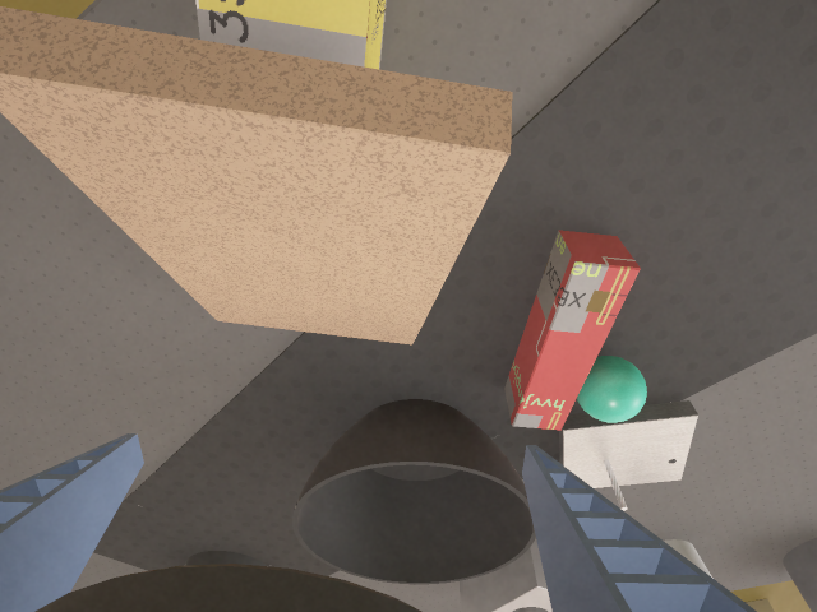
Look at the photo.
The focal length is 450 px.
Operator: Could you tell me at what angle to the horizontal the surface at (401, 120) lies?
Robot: 56°
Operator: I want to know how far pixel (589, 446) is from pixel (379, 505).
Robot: 16 cm
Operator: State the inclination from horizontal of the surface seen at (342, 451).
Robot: 73°
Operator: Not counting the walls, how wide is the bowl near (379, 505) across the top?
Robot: 15 cm
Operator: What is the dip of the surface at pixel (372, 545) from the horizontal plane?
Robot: 71°
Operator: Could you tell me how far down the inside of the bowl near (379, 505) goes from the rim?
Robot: 6 cm
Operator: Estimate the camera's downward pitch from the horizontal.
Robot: 53°
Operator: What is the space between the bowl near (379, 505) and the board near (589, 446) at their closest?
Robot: 4 cm
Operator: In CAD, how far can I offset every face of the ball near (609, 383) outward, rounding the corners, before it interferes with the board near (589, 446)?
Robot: 3 cm
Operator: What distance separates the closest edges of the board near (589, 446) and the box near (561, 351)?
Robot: 3 cm
